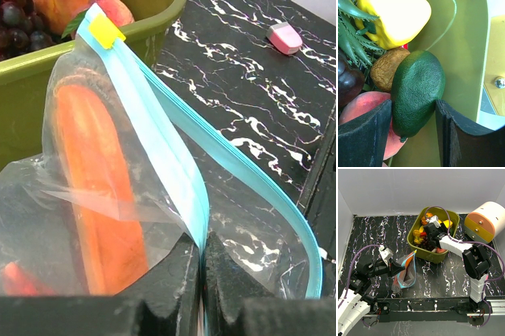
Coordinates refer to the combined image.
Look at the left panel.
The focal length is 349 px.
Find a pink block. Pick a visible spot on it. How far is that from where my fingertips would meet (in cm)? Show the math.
Where the fingertips would meet: at (202, 240), depth ≈ 14.9 cm
Pink block: at (285, 37), depth ≈ 57.4 cm
Ahead = object depth - fingertip depth = 57.4 - 14.9 = 42.5 cm
Right of the fingertips ≈ 13.3 cm
Down from the fingertips ≈ -28.2 cm
Distance = √(ahead² + right² + down²) = √(42.5² + 13.3² + (-28.2)²) = 52.7 cm
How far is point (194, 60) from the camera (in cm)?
51.4
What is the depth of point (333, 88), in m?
0.576
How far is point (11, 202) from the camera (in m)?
0.332
